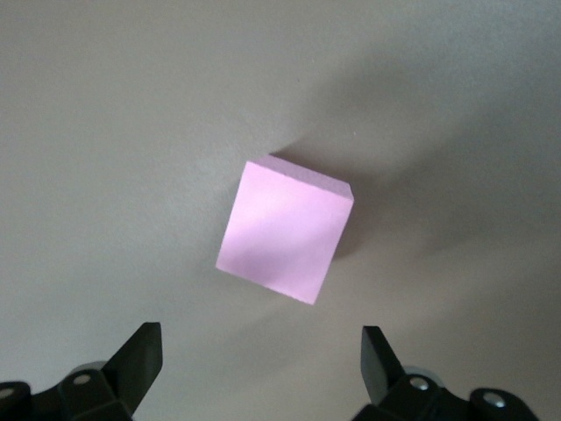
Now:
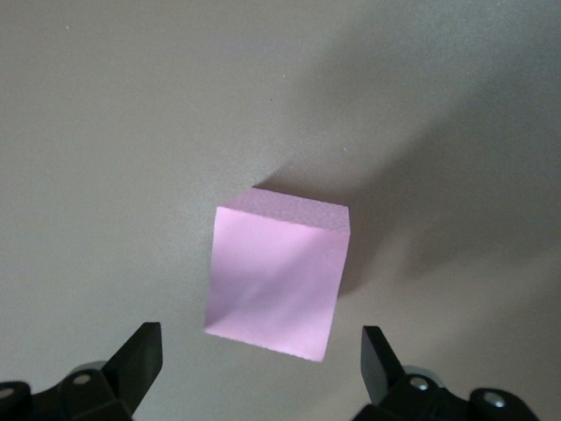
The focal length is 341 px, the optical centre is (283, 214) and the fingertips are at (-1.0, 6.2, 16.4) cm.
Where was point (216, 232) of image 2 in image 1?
[242, 182]
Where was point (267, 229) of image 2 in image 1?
[286, 186]
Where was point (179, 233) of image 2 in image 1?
[195, 186]
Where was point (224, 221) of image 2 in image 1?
[251, 173]
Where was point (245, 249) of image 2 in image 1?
[264, 200]
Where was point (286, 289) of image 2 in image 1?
[292, 239]
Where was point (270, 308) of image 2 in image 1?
[276, 253]
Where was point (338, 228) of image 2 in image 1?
[345, 195]
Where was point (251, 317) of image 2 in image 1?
[258, 259]
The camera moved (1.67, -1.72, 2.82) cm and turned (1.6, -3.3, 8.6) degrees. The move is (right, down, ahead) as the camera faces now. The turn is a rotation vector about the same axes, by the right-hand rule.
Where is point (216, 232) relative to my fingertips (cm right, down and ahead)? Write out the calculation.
Match in image 1: (242, 182)
Lens distortion: small
With the camera's turn undone = (242, 182) rotated by (-1.6, 3.3, -8.6) degrees = (258, 197)
Shift in x = 258 - 216 = 42 px
Pixels from centre = 258 - 283 = -25 px
Depth = (focal length · move right - pixels from centre · move ahead) / shift = (341 · 1.67 - (-25) · 2.82) / 42 = (569.47 - (-70.5)) / 42 = 639.97 / 42 = 15.2 cm
Right of the camera = (x - centre x) · depth / focal length = (216 - 283) · 15.2 / 341 = -3.0 cm
Down from the camera = (y - centre y) · depth / focal length = (232 - 214) · 15.2 / 341 = 0.8 cm
From the fingertips = (right, down, depth) - fingertips = (-3.0, 0.8, 15.2) - (-1.0, 6.2, 16.4) = (-2.0, -5.4, -1.2) cm
Between the fingers? no
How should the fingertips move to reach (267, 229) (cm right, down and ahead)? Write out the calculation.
Match in image 1: (286, 186)
Lens distortion: small
With the camera's turn undone = (286, 186) rotated by (-1.6, 3.3, -8.6) degrees = (302, 194)
Shift in x = 302 - 267 = 35 px
Pixels from centre = 302 - 283 = 19 px
Depth = (focal length · move right - pixels from centre · move ahead) / shift = (341 · 1.67 - 19 · 2.82) / 35 = (569.47 - 53.58) / 35 = 515.89 / 35 = 14.7 cm
Right of the camera = (x - centre x) · depth / focal length = (267 - 283) · 14.7 / 341 = -0.7 cm
Down from the camera = (y - centre y) · depth / focal length = (229 - 214) · 14.7 / 341 = 0.6 cm
From the fingertips = (right, down, depth) - fingertips = (-0.7, 0.6, 14.7) - (-1.0, 6.2, 16.4) = (0.3, -5.6, -1.7) cm
Between the fingers? no
